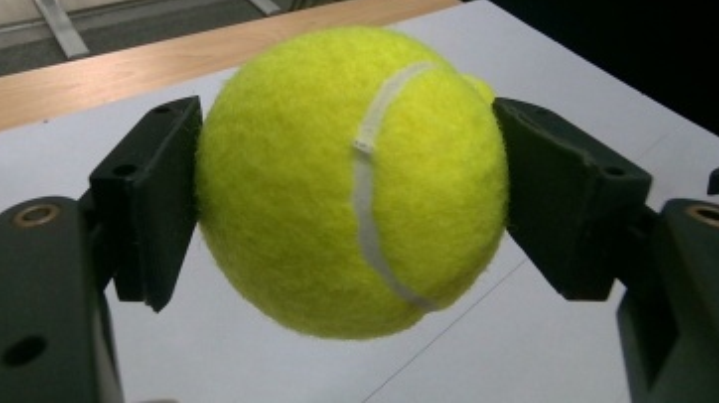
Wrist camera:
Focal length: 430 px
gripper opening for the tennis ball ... 6.5 cm
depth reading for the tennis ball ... 7.6 cm
